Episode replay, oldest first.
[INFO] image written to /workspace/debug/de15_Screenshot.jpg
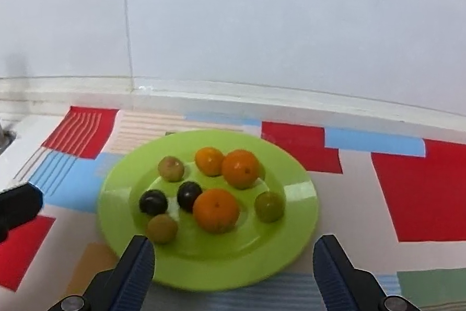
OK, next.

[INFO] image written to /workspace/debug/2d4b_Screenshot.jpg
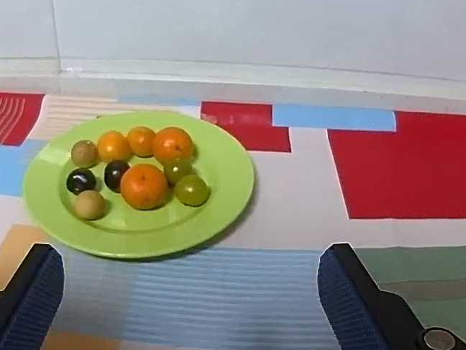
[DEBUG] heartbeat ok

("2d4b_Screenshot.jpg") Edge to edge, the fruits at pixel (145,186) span 4.3 cm.
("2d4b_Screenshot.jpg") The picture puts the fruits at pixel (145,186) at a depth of 37.4 cm.
